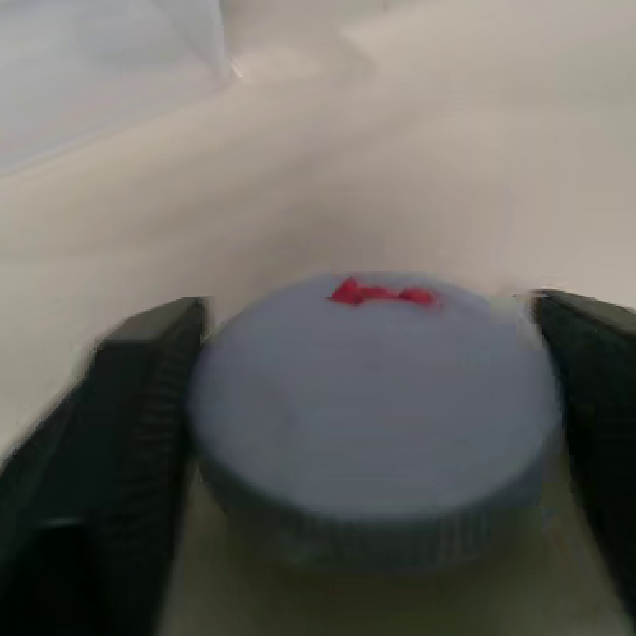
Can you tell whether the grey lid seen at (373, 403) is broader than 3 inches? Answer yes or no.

no

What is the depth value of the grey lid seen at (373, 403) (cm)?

about 7.9 centimetres

